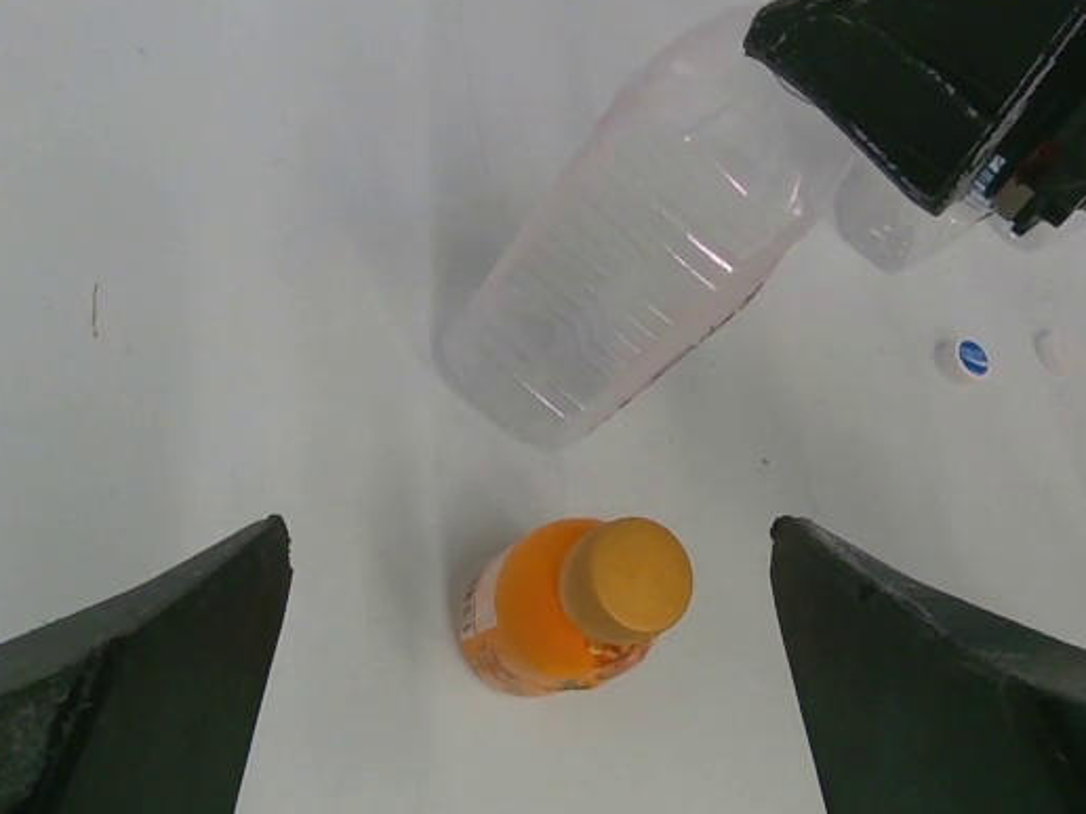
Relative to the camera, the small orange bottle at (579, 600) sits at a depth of twenty-seven centimetres.
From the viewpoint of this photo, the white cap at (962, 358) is fifty-two centimetres away.
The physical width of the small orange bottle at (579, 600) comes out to six centimetres.
